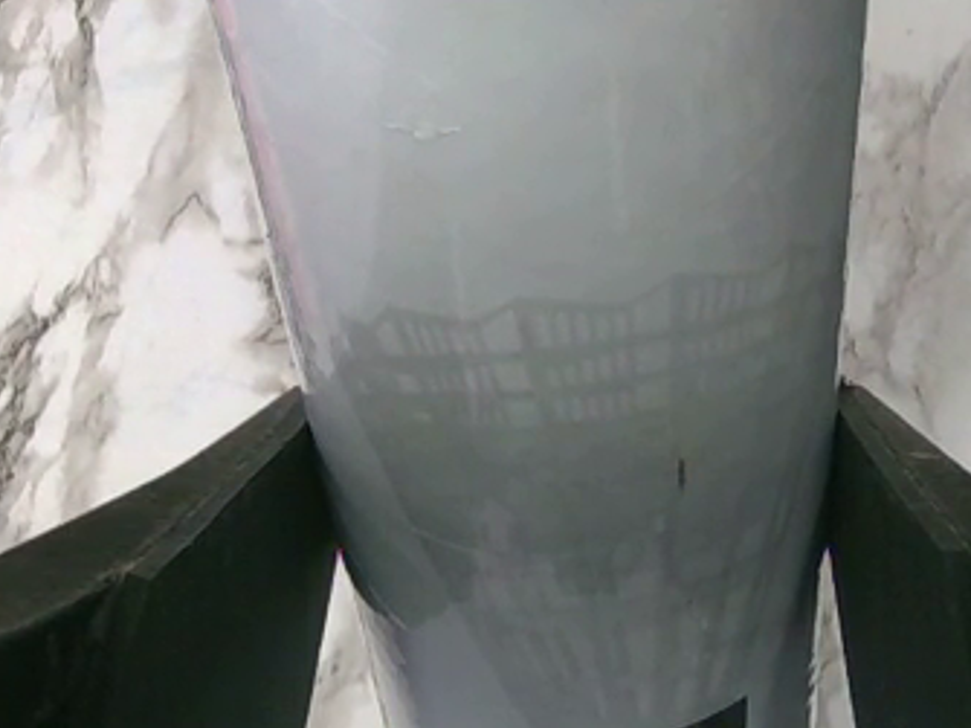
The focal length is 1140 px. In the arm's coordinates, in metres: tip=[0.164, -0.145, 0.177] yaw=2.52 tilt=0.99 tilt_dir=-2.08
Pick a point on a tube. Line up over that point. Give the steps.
Tube: pixel (546, 85)
Spot straight below the gripper: (588, 415)
Gap right in the image ~ 0.011 m (measured in the arm's xy plane; from this camera angle, the point appears left of the landing spot)
Gap up in the image ~ 0.026 m
Image right, in the arm's axes = (cos(yaw), sin(yaw)) = (cos(2.52), sin(2.52)) = (-0.813, 0.582)
Image up, in the arm's axes = (-sin(yaw), cos(yaw)) = (-0.582, -0.813)
Move = gap right * image right + gap up * image up = 0.011 * (-0.813, 0.582) + 0.026 * (-0.582, -0.813) = (-0.024, -0.015) m
Target = tip + move = (0.164, -0.145) + (-0.024, -0.015) = (0.140, -0.160) m
Distance to move = sqrt((-0.024)**2 + (-0.015)**2) = 0.028 m
Lined up already (within 0.02 m)? 0.028 >= 0.02, so no
